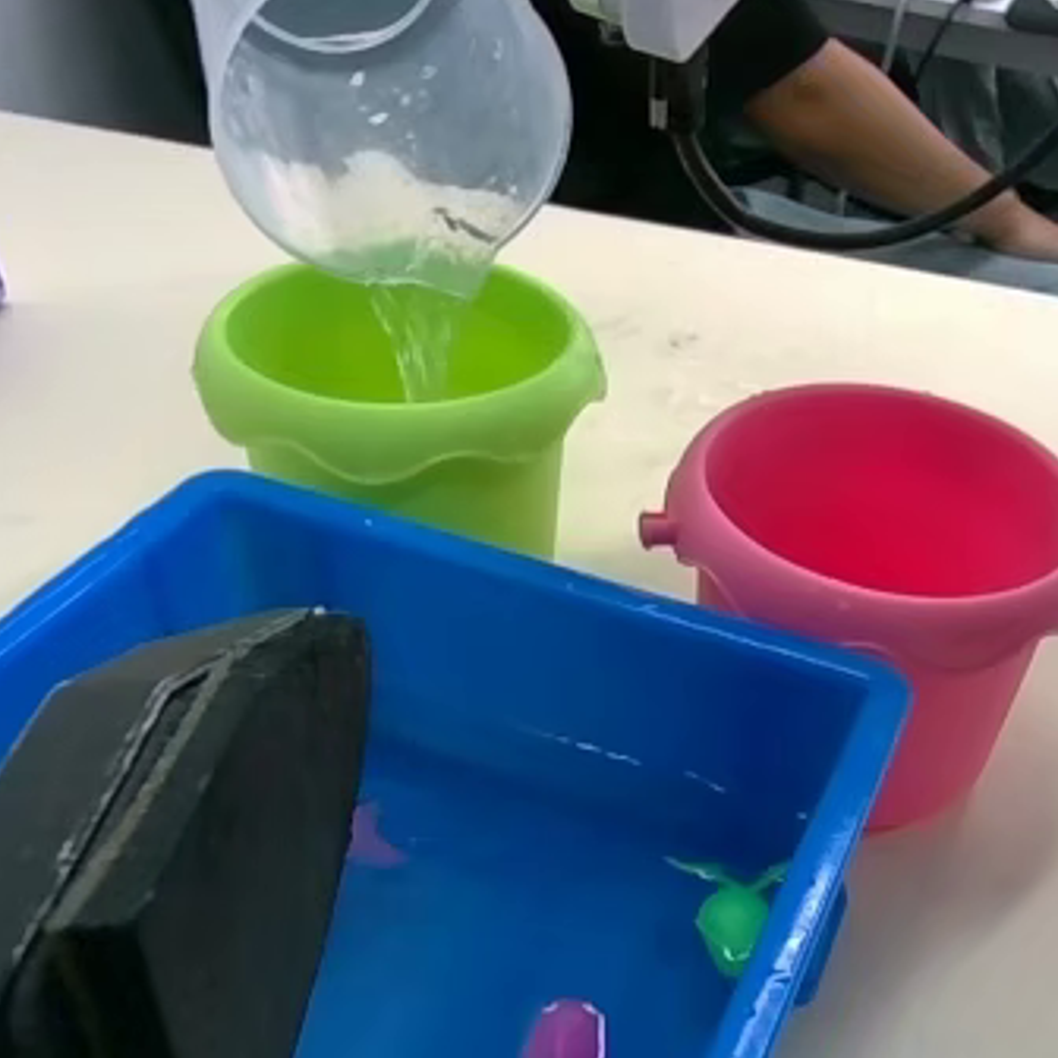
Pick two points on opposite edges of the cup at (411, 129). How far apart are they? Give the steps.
True size ~ 9.3 cm
Edges: (212, 129), (568, 129)
Apparent size = 568 - 212 = 356 px
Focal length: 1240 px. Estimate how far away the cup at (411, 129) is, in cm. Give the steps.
Distance from the camera = focal length * true size / apparent size = 1240 * 9.3 / 356 = 32.4 cm
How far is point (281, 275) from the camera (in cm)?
37.5
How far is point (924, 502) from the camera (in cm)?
37.1
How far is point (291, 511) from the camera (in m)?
0.311
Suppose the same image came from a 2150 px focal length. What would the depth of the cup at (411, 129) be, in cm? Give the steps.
Distance from the camera = focal length * true size / apparent size = 2150 * 9.3 / 356 = 56.2 cm
